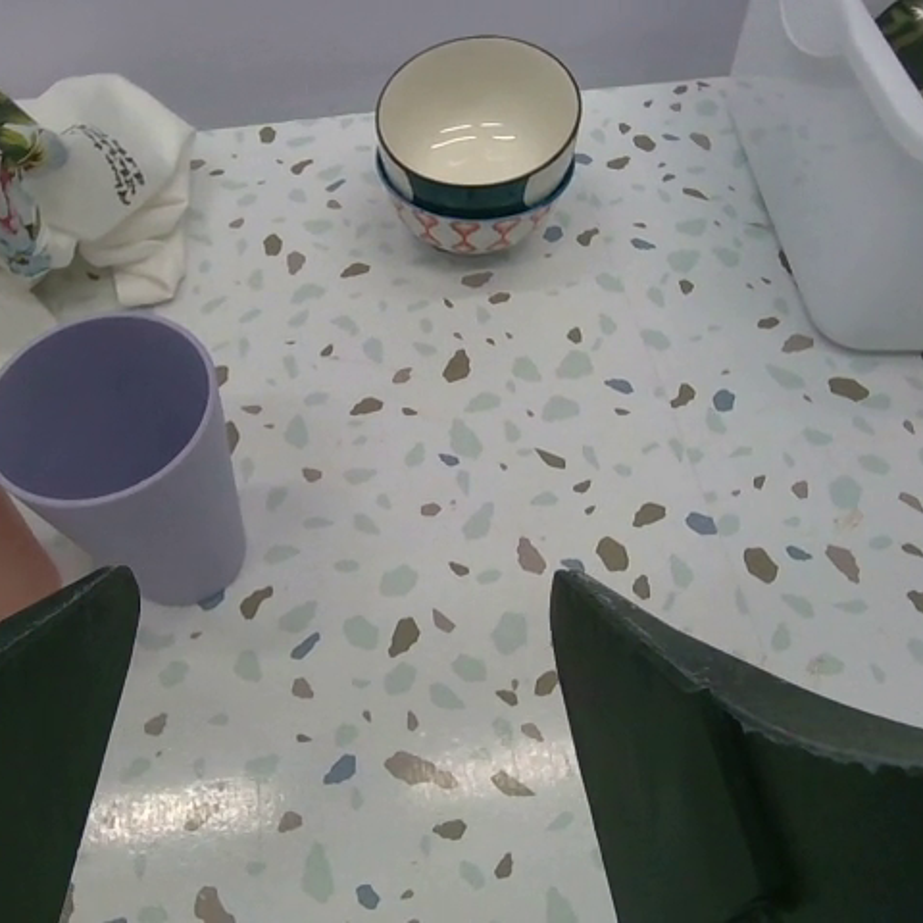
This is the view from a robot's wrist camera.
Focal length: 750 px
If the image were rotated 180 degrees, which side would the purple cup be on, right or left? right
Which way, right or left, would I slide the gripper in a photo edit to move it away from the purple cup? right
